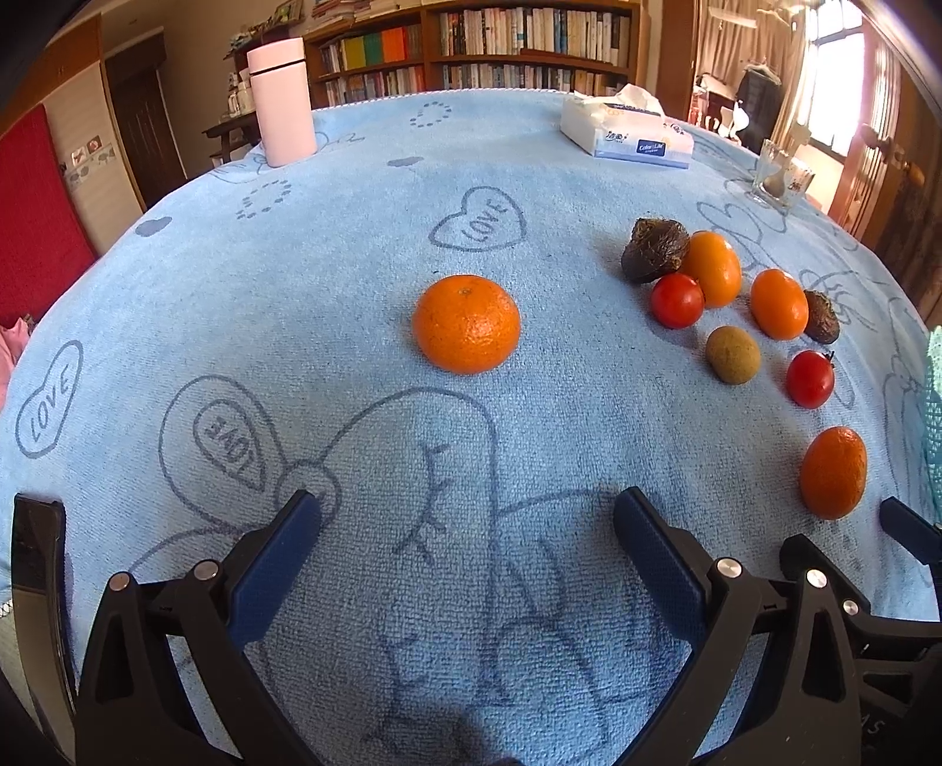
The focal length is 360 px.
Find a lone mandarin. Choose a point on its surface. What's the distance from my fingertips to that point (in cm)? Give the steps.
Where the fingertips would meet: pixel (466, 482), depth ≈ 13.1 cm
Lone mandarin: pixel (467, 323), depth ≈ 12.0 cm
Forward = object depth − fingertip depth = 12.0 − 13.1 = -1.1 cm
Right of the fingertips ≈ 0.0 cm
Down from the fingertips ≈ -5.7 cm
Total distance = √(forward² + right² + down²) = √((-1.1)² + 0.0² + (-5.7)²) = 5.8 cm
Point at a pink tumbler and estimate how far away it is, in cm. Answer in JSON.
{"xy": [280, 102], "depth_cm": 25.7}
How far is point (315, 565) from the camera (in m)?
0.095
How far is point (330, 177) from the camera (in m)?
0.253
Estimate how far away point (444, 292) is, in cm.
12.4
